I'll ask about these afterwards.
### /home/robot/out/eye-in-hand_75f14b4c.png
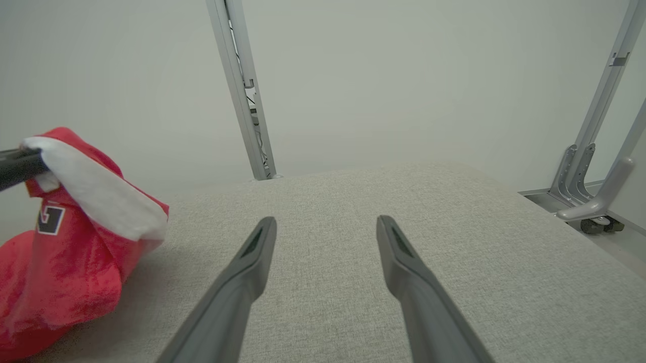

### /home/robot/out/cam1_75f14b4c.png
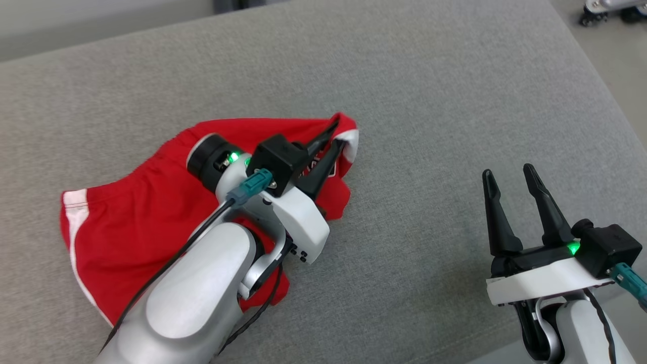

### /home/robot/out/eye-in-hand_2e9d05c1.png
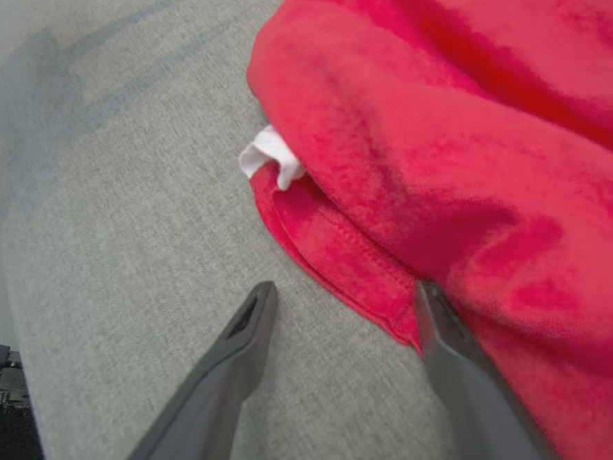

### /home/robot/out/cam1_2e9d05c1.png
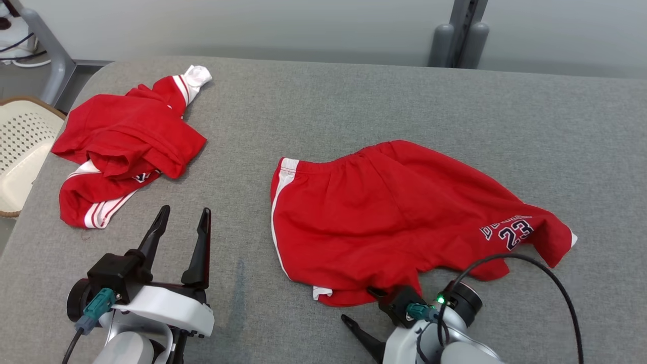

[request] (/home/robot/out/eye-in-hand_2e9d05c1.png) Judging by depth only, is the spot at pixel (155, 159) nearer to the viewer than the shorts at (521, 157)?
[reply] no
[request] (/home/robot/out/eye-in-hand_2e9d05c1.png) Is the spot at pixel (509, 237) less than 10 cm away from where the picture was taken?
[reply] yes
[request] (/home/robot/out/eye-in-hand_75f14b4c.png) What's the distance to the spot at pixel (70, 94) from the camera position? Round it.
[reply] roughly 57 cm
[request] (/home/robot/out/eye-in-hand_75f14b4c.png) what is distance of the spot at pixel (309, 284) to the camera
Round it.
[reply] roughly 22 cm
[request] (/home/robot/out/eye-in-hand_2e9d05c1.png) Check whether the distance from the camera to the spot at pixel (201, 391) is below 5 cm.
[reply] no
